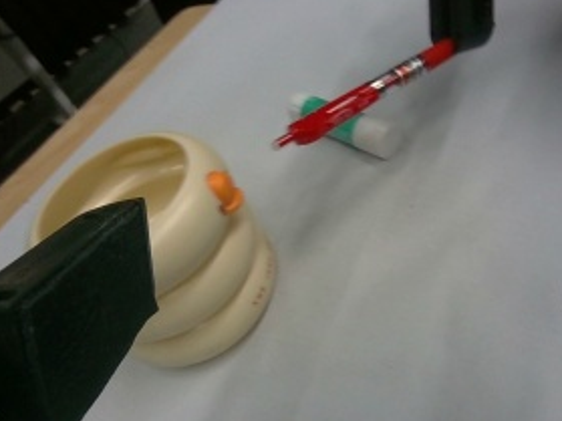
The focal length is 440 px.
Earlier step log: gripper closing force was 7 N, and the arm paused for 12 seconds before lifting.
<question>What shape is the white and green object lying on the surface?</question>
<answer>A cylinder</answer>
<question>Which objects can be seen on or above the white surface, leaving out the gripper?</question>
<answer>A cup, a pen and a glue-stick-like tube</answer>
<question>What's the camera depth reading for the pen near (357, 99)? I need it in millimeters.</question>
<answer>221 millimeters</answer>
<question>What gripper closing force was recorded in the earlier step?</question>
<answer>7 N</answer>
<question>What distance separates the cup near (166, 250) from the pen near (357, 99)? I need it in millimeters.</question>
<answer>118 millimeters</answer>
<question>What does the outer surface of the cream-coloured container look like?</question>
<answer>It has smooth, rounded bulging rings stacked on top of each other.</answer>
